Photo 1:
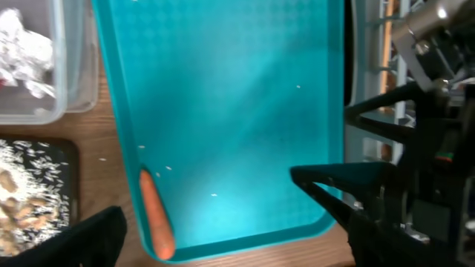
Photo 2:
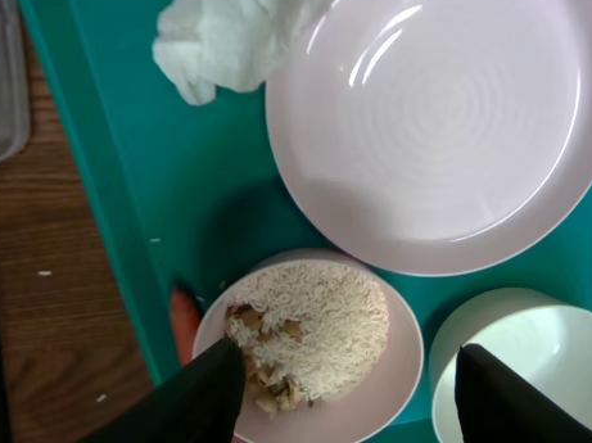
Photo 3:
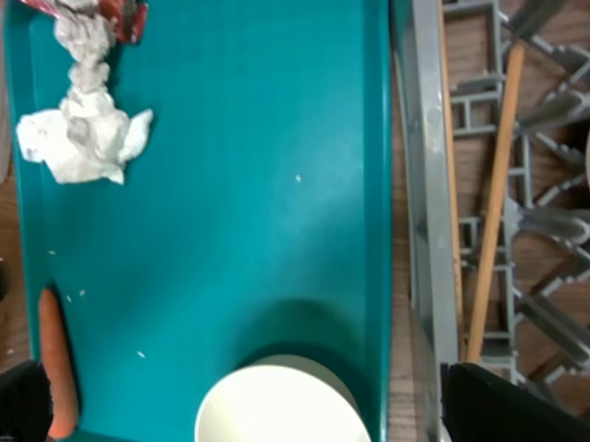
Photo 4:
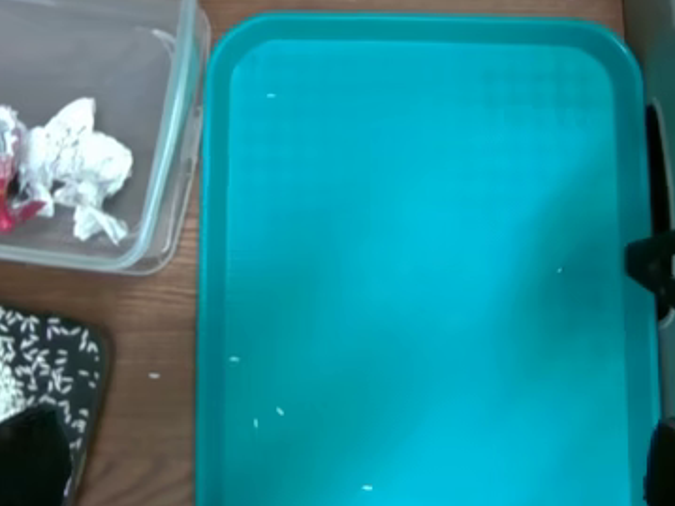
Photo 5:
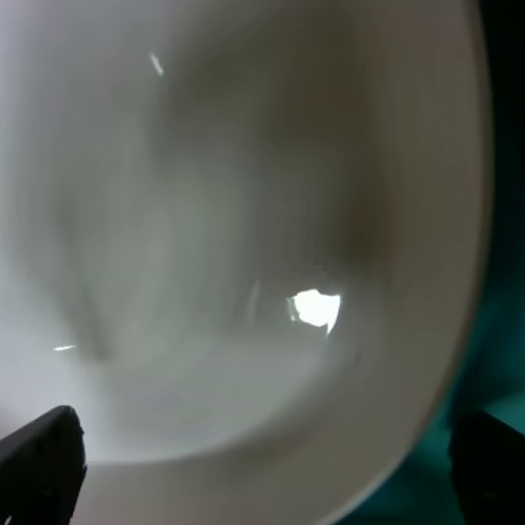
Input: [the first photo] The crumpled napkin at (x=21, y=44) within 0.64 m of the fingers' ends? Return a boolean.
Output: true
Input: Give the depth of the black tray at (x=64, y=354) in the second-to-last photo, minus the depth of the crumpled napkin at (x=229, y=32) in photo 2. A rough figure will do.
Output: 0.21 m
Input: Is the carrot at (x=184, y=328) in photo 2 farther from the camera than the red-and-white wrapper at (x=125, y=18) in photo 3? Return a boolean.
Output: false
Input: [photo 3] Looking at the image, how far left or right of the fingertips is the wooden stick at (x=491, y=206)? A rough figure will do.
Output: 0.14 m to the right
